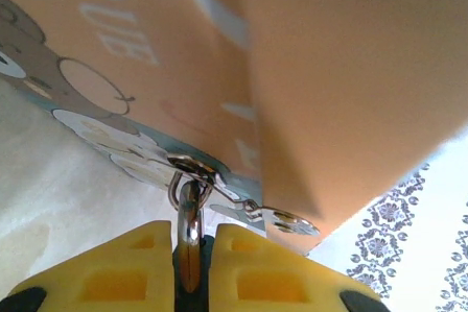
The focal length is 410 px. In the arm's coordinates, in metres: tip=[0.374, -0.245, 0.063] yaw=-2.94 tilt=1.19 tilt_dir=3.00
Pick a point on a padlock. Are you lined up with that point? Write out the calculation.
Padlock: at (190, 210)
Spot straight below the gripper: (28, 178)
Error right in the image ≈ 0.001 m
Error up in the image ≈ 0.015 m, ignoring height (the point only appears below the landing spot because of the viewpoint)
Image right, in the arm's axes = (cos(yaw), sin(yaw)) = (cos(-2.94), sin(-2.94)) = (-0.980, -0.200)
Image up, in the arm's axes = (-sin(yaw), cos(yaw)) = (0.200, -0.980)
Move = error right · image right + error up · image up = 0.001 · (-0.980, -0.200) + 0.015 · (0.200, -0.980) = (0.002, -0.015) m
New position = tip + move = (0.374, -0.245) + (0.002, -0.015) = (0.376, -0.260) m
Distance to move = √(0.002² + (-0.015)²) = 0.015 m
Lined up (within 0.02 m)? 0.015 < 0.02, so yes
